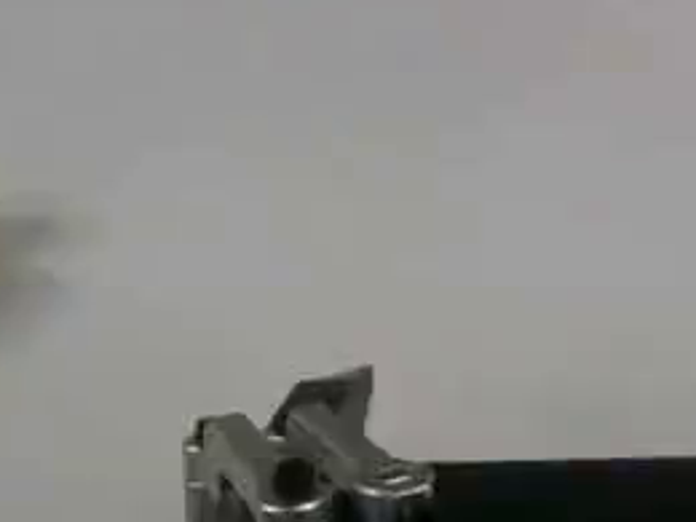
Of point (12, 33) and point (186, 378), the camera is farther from point (12, 33).
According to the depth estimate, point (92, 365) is 32.0 centimetres from the camera.
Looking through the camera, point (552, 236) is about 35.6 centimetres away.
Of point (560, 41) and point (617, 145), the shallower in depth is point (617, 145).
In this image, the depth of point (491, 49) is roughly 49.5 centimetres.
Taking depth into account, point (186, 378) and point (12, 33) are 31.4 centimetres apart.
